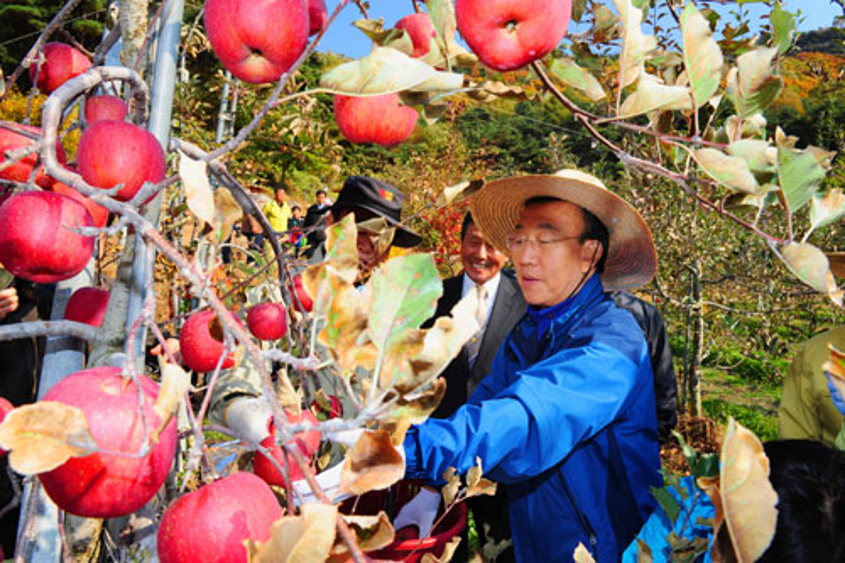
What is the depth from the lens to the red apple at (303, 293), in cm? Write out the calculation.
Edge pixels: (294, 276), (309, 311)
Actual span across the line of sight: about 8.2 cm
Span in the image = sqrt((309 - 294)^2 + (311 - 276)^2) = 38 px
Focal length: about 600 px
Depth = focal length * actual span / span in the image = 600 * 8.2 / 38 = 129.5 cm
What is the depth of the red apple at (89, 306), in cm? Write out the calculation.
Edge pixels: (67, 300), (106, 309)
Actual span across the line of sight: about 5.6 cm
Span in the image = sqrt((106 - 67)^2 + (309 - 300)^2) = 40 px
Depth = focal length * actual span / span in the image = 600 * 5.6 / 40 = 84.0 cm
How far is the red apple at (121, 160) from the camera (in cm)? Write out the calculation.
Edge pixels: (76, 160), (165, 160)
Actual span across the line of sight: about 9.8 cm
Span in the image = 165 - 76 = 89 px
Depth = focal length * actual span / span in the image = 600 * 9.8 / 89 = 66.1 cm
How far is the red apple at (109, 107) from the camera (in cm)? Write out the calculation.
Edge pixels: (84, 110), (127, 106)
Actual span across the line of sight: about 6.1 cm
Span in the image = sqrt((127 - 84)^2 + (110 - 106)^2) = 43 px
Depth = focal length * actual span / span in the image = 600 * 6.1 / 43 = 85.1 cm
